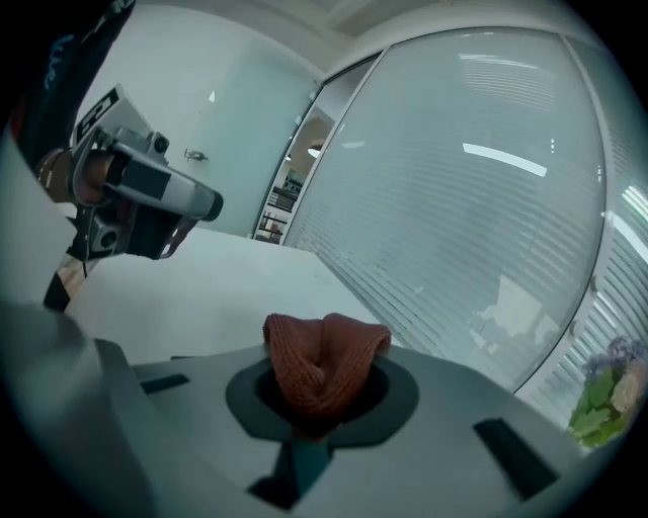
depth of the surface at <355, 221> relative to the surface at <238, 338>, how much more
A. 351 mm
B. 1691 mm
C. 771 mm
A.
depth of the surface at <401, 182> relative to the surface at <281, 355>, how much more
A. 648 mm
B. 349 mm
B.
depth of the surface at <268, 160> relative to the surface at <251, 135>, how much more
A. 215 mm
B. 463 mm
A.
